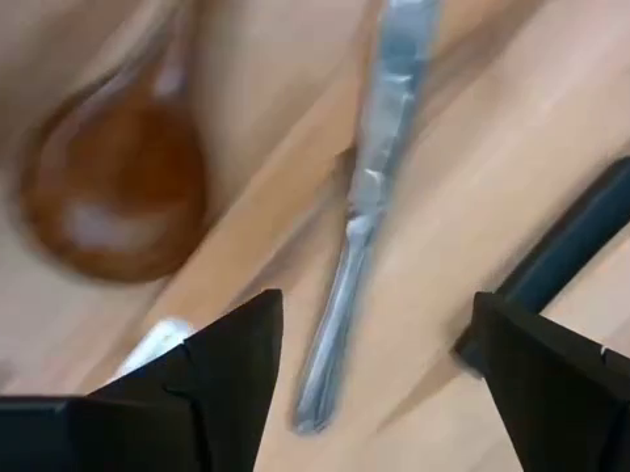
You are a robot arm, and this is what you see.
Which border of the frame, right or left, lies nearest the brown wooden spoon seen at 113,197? left
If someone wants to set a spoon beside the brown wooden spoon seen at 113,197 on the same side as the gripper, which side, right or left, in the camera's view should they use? right
